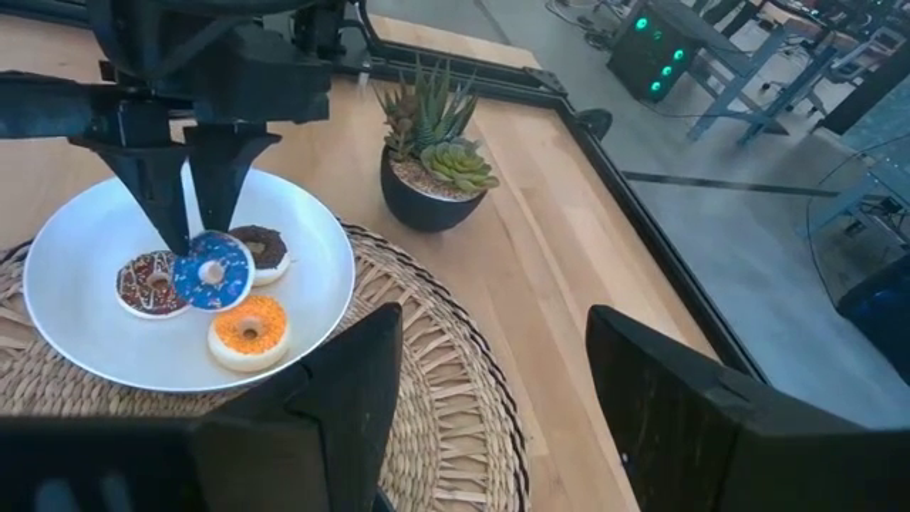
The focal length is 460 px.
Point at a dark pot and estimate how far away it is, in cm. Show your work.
Position in the image: (428, 214)
Endpoints: (382, 179), (465, 218)
Size in pixels = √((465 - 382)² + (218 - 179)²) = 92 px
Actual size ≈ 8.3 cm
Depth = focal length · actual size / size in pixels = 460 · 8.3 / 92 = 41.5 cm
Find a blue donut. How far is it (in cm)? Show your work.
Position in the image: (216, 249)
Endpoints: (190, 303), (239, 242)
Size in pixels = √((239 - 190)² + (303 - 242)²) = 78 px
Actual size ≈ 4.6 cm
Depth = focal length · actual size / size in pixels = 460 · 4.6 / 78 = 27.1 cm
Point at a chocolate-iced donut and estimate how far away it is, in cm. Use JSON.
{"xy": [147, 293], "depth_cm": 28.5}
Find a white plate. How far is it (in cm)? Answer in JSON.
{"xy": [147, 354], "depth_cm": 27.5}
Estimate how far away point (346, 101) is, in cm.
54.8
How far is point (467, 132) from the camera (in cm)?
59.6
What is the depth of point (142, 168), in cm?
23.1
